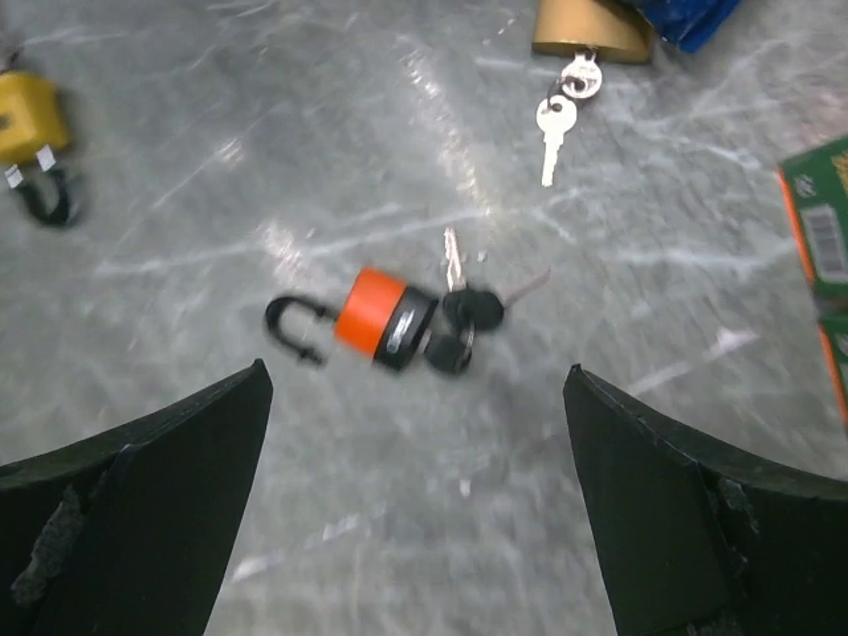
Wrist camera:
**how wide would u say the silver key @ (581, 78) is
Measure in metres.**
Somewhere near 0.020 metres.

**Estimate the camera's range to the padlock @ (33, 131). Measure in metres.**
Depth: 0.271 metres.

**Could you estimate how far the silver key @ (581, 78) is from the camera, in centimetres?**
Its depth is about 25.7 centimetres.

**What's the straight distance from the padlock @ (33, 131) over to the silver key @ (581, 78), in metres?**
Best guess: 0.284 metres.

